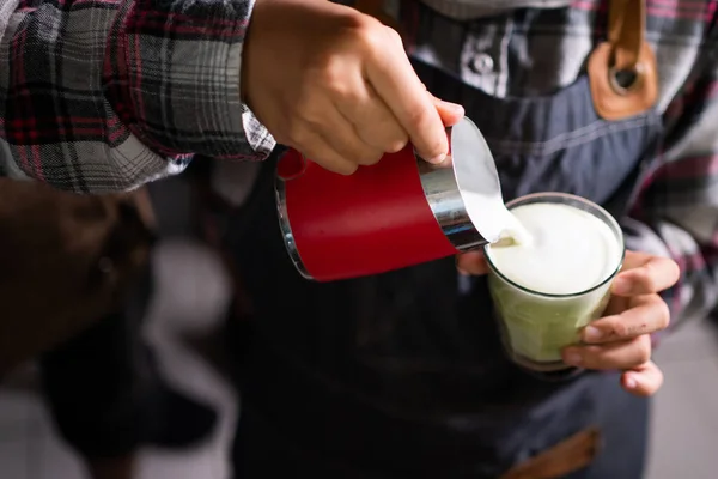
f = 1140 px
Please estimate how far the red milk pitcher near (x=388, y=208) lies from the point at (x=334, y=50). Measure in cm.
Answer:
10.5
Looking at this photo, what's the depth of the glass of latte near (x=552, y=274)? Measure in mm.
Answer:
655
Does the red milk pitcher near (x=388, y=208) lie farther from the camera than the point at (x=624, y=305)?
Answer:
no
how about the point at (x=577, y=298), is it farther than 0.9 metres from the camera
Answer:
no
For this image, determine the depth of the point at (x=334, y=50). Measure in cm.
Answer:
53.3
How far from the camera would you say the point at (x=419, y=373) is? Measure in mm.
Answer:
816
